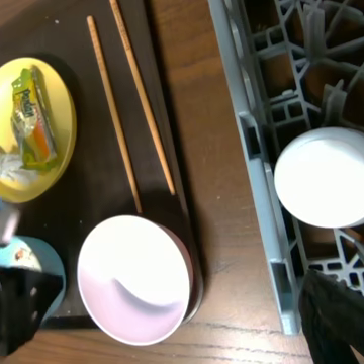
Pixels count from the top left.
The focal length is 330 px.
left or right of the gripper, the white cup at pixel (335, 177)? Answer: Right
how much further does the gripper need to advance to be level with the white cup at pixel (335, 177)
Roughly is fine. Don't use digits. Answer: One hundred three millimetres
